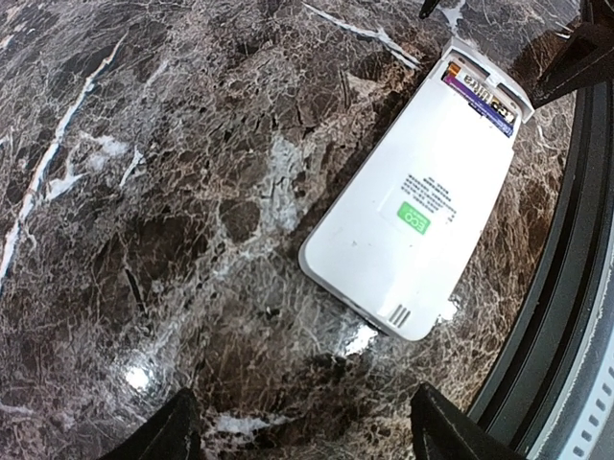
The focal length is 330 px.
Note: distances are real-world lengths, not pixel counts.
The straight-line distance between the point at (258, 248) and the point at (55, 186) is 3.7 inches.
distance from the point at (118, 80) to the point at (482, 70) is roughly 7.0 inches
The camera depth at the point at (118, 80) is 5.1 inches.
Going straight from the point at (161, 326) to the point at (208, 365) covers 0.9 inches.
